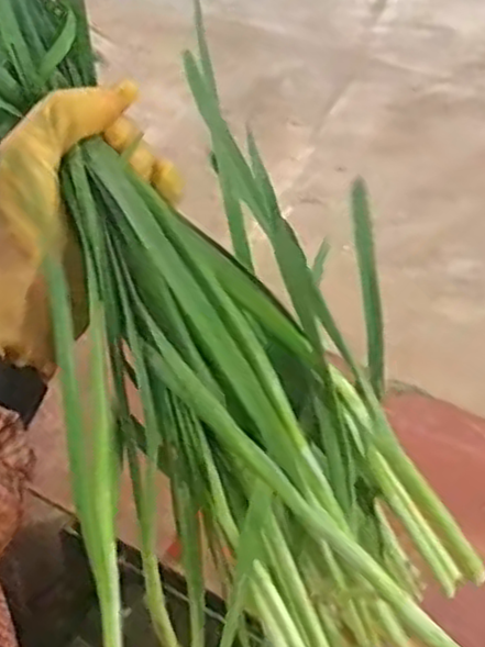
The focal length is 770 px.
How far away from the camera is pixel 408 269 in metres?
1.44

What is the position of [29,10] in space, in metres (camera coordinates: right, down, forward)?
(-0.107, -0.157, 0.382)

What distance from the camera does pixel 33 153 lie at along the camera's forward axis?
1.132 feet

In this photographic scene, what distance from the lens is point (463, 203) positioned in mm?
1570

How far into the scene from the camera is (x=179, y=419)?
31.5 centimetres

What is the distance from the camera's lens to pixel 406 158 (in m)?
1.64

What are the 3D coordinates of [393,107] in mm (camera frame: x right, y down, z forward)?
(343, -498, 1784)

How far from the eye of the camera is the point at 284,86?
5.817 ft

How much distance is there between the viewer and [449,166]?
1.64 metres

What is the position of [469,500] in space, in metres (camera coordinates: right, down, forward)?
(0.201, 0.158, 0.702)

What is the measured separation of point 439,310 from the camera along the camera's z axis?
1.37 metres

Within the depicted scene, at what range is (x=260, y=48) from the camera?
6.048 feet
